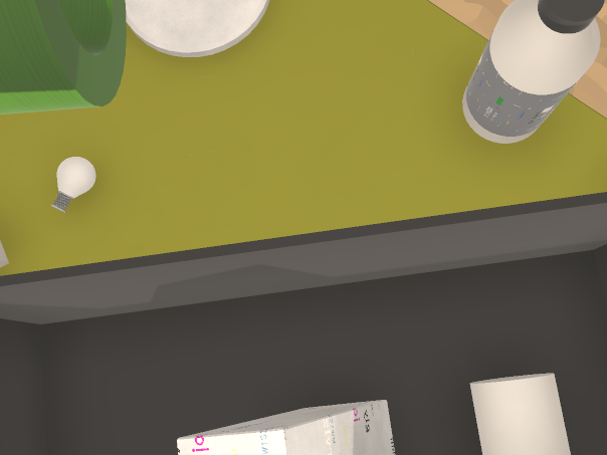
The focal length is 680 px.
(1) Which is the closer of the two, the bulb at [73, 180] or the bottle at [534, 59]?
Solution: The bottle
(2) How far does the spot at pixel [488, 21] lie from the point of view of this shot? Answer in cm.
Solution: ~143 cm
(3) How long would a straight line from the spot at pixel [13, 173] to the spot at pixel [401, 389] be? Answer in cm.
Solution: ~32 cm
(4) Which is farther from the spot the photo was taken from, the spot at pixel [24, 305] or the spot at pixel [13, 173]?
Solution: The spot at pixel [13, 173]
